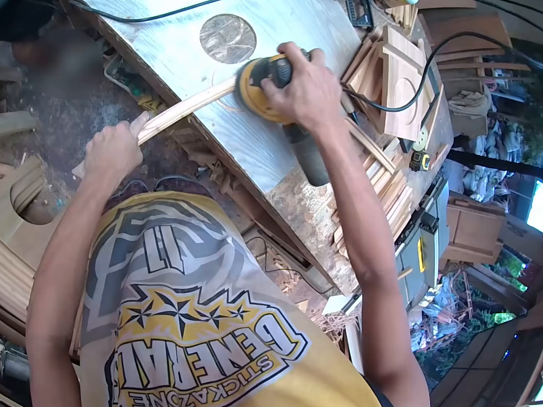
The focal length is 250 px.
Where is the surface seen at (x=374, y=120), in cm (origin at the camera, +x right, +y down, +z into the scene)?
(25.0, -20.5, 53.3)

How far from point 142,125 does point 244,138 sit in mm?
195

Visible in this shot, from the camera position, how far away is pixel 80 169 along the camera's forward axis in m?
0.293

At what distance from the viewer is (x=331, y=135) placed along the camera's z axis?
0.299 metres

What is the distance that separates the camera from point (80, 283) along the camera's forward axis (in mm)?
230

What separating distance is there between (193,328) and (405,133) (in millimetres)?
566

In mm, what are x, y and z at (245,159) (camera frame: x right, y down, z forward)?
(-51, -87, 475)

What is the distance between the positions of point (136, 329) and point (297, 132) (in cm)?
37.7

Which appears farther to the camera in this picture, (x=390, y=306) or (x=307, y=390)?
(x=390, y=306)

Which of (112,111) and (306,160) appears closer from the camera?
(306,160)

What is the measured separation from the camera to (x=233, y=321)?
0.251 m

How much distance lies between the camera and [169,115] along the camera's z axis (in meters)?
0.361

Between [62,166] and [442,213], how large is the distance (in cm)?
191.4

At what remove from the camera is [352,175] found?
0.311 metres

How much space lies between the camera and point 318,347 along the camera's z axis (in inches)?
8.98

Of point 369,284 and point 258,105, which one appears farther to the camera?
point 258,105

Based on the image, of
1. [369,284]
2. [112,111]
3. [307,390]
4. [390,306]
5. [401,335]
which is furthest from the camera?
[112,111]

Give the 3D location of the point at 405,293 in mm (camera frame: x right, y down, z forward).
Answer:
(728, 457, 1100)

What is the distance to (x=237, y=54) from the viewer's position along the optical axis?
40.1cm

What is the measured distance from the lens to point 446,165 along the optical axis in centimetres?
329.7

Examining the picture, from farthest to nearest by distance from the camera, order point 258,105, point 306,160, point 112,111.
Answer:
point 112,111, point 306,160, point 258,105

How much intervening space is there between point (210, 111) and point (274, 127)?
0.448 ft

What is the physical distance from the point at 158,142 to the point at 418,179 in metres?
1.193
